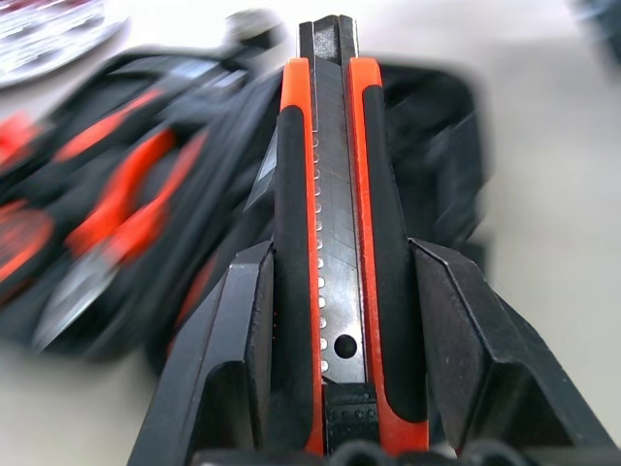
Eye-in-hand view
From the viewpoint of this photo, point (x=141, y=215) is 0.22 metres away.
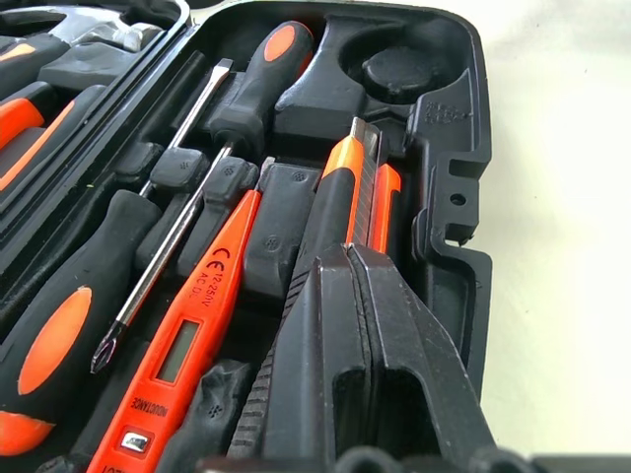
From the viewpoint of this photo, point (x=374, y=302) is 0.07 metres away.
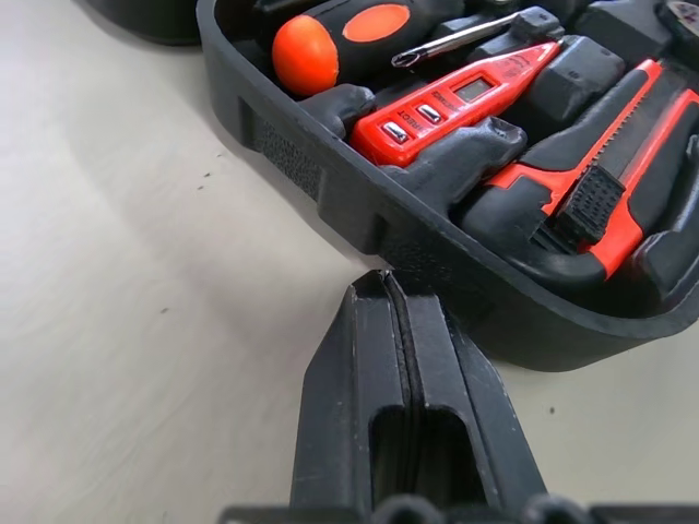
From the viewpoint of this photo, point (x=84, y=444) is 0.08 metres away.
